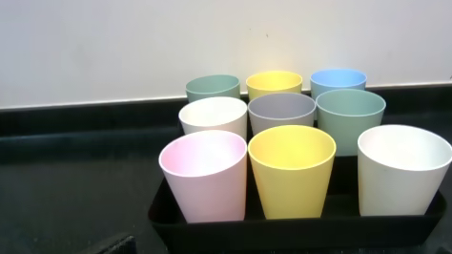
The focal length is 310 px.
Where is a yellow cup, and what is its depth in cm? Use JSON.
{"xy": [292, 170], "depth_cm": 24.6}
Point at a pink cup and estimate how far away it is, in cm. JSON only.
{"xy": [204, 177], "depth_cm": 24.7}
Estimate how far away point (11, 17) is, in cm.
45.9
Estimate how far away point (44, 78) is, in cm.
50.8
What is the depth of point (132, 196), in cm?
38.3
